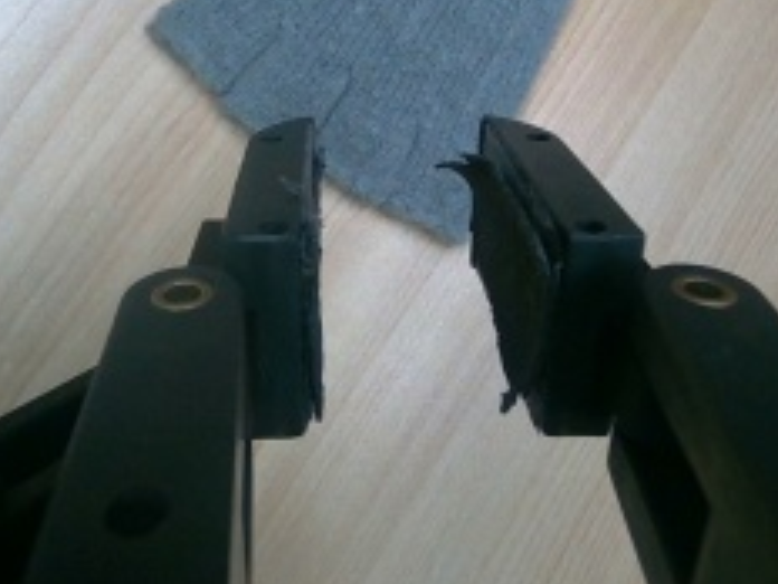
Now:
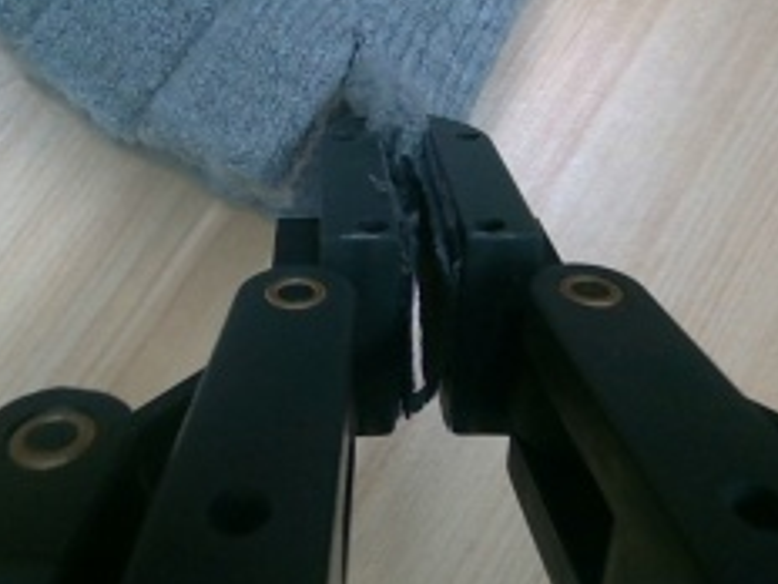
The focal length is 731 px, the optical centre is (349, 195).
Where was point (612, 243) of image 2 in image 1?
hidden
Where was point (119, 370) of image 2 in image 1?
hidden
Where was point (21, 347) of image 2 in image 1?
hidden
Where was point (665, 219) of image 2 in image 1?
[676, 230]
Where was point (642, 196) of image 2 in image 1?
[658, 211]
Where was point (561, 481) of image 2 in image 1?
on the gripper
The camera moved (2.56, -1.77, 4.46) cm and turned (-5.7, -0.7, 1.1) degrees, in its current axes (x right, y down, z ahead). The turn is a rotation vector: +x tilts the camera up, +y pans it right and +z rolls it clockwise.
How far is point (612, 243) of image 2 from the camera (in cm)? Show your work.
Same point in image 1: hidden, so can't triangulate
Depth ~ 15.9 cm
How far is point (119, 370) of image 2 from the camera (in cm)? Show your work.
Same point in image 1: hidden, so can't triangulate
Depth ~ 13.6 cm
